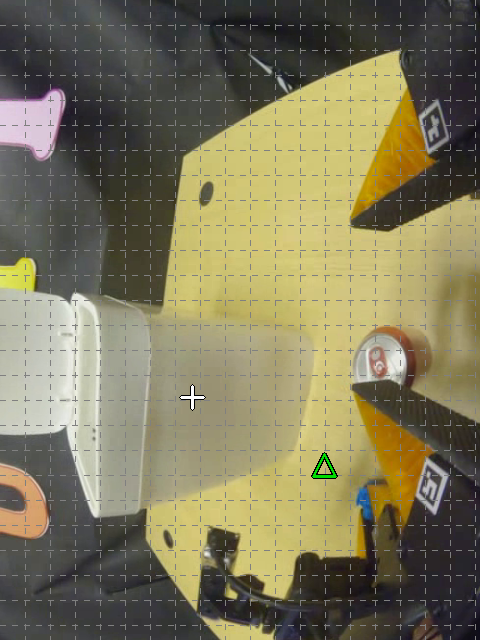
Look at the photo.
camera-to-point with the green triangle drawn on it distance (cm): 35.4
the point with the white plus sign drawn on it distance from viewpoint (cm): 26.4
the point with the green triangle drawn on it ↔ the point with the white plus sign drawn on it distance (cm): 22.5
